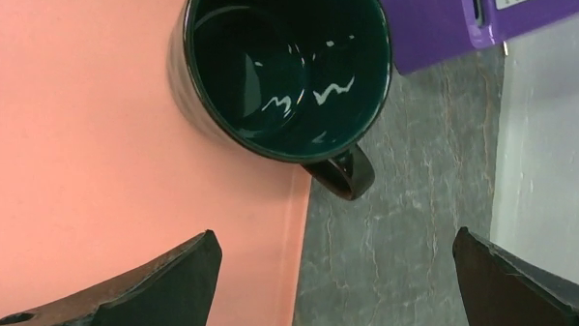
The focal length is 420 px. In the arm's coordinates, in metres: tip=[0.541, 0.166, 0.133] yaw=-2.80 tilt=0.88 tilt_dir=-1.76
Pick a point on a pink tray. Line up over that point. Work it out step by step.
Pink tray: at (81, 181)
Going straight down, the gripper lands at: (235, 193)
Offset right in the image ≈ -0.077 m
Offset up in the image ≈ 0.013 m
Image right, in the arm's axes = (cos(yaw), sin(yaw)) = (cos(-2.80), sin(-2.80)) = (-0.942, -0.335)
Image up, in the arm's axes = (-sin(yaw), cos(yaw)) = (0.335, -0.942)
Move = offset right * image right + offset up * image up = -0.077 * (-0.942, -0.335) + 0.013 * (0.335, -0.942) = (0.077, 0.014) m
Goal = tip + move = (0.541, 0.166) + (0.077, 0.014) = (0.618, 0.180) m
Length of the move = sqrt(0.077^2 + 0.014^2) = 0.078 m
Already lined up (within 0.02 m)? 0.078 >= 0.02, so no
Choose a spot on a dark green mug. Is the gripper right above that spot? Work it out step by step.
Dark green mug: at (280, 44)
Going straight down, the gripper lands at: (235, 193)
Offset right in the image ≈ 0.024 m
Offset up in the image ≈ 0.084 m
Image right, in the arm's axes = (cos(yaw), sin(yaw)) = (cos(-2.80), sin(-2.80)) = (-0.942, -0.335)
Image up, in the arm's axes = (-sin(yaw), cos(yaw)) = (0.335, -0.942)
Move = offset right * image right + offset up * image up = 0.024 * (-0.942, -0.335) + 0.084 * (0.335, -0.942) = (0.006, -0.087) m
Goal = tip + move = (0.541, 0.166) + (0.006, -0.087) = (0.547, 0.079) m
Length of the move = sqrt(0.006^2 + (-0.087)^2) = 0.087 m
Lined up (within 0.02 m)? 0.087 >= 0.02, so no
